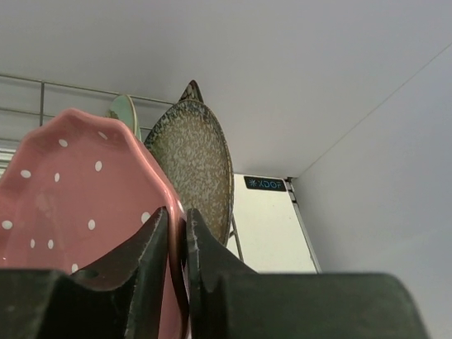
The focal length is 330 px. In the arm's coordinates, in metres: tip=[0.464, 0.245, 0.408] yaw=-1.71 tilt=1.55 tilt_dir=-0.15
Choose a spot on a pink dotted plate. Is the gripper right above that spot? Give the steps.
Pink dotted plate: pixel (81, 183)
Where the gripper would land: (177, 216)
Error right in the picture ≈ -0.049 m
Error up in the picture ≈ 0.048 m
Picture right, in the arm's axes = (cos(yaw), sin(yaw)) = (cos(-1.71), sin(-1.71)) = (-0.139, -0.990)
Picture up, in the arm's axes = (-sin(yaw), cos(yaw)) = (0.990, -0.139)
Move = error right × picture right + error up × picture up = -0.049 × (-0.139, -0.990) + 0.048 × (0.990, -0.139) = (0.054, 0.042) m
New position = tip + move = (0.464, 0.245) + (0.054, 0.042) = (0.518, 0.287) m
Length of the move = √(0.054² + 0.042²) = 0.068 m
Lined up (within 0.02 m)? 0.068 ≥ 0.02, so no
